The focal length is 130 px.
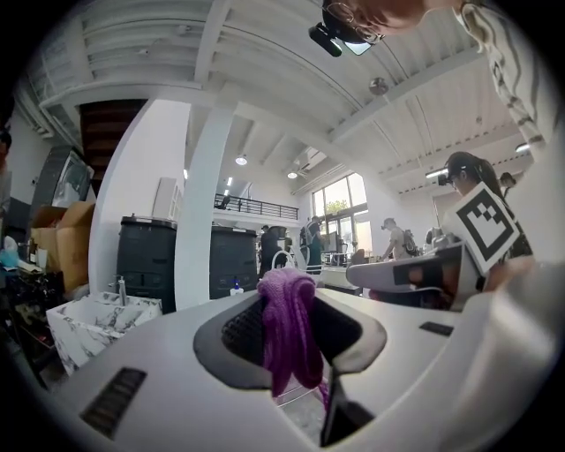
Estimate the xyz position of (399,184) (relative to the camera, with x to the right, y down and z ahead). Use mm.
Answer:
(3423, -1191, 3166)

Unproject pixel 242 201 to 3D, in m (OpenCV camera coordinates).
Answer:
(-2.187, -1.206, 6.707)

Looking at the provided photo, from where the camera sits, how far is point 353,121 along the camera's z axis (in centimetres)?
145.0

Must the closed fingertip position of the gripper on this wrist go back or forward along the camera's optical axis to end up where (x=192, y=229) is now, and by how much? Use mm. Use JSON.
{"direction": "forward", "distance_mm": 614}

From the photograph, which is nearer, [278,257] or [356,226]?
[278,257]

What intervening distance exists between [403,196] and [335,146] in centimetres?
363.7

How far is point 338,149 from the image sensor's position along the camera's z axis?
187.0 cm

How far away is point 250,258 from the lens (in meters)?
1.253

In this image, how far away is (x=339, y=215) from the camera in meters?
5.887

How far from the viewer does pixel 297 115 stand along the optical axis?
147.7 cm

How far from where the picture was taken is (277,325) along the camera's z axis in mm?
71

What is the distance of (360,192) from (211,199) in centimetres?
566.7

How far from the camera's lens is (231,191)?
6533mm

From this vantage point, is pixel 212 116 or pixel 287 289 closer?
pixel 287 289

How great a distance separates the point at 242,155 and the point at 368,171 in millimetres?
5312

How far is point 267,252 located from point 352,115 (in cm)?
223.3

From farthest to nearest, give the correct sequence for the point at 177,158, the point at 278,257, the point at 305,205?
1. the point at 305,205
2. the point at 177,158
3. the point at 278,257

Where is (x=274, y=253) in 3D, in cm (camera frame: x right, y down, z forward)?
(-13.3, 37.6, 169.9)

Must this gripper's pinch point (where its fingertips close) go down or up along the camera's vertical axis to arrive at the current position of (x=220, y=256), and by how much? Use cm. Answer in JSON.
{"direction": "down", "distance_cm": 21.5}

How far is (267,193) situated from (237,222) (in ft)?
7.507

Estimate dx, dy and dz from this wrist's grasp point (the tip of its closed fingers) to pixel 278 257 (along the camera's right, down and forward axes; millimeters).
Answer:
(-86, 379, 1630)

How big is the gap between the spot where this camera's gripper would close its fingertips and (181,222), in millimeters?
866

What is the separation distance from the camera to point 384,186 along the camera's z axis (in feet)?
9.785

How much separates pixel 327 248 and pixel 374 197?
314.5 cm

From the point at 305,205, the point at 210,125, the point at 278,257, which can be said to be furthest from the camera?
the point at 305,205

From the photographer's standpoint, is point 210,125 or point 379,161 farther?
point 379,161

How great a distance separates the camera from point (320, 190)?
22.910 feet
